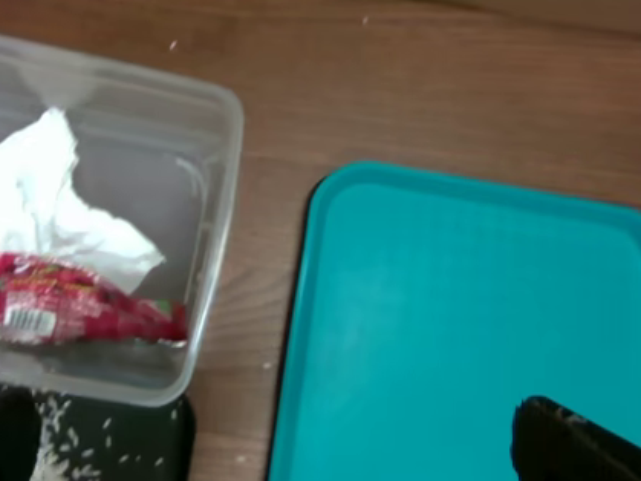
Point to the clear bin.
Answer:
(224, 132)

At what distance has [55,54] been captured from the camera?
0.28 meters

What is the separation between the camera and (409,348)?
0.39 meters

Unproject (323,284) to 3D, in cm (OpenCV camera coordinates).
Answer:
(0.1, 3.3, 38.2)

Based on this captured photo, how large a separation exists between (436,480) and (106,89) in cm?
35.5

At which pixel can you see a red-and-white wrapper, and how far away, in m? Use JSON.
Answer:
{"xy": [80, 302], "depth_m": 0.319}

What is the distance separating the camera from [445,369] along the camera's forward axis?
15.25 inches

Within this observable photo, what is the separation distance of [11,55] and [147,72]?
7.9 centimetres

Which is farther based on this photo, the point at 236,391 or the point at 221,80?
the point at 221,80

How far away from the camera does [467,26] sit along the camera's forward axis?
17.56 inches

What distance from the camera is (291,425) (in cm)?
35.7

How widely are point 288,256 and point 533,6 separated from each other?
30.5cm

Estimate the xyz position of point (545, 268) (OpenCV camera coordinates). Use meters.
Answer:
(0.180, 0.023, 0.417)

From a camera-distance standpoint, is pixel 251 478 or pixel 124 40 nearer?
pixel 251 478

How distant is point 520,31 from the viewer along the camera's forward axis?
1.493ft

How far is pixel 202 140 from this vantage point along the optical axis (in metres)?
0.36

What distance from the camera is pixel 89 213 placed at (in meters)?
0.33

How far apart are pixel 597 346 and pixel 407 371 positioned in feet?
0.52

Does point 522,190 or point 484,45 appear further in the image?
point 484,45
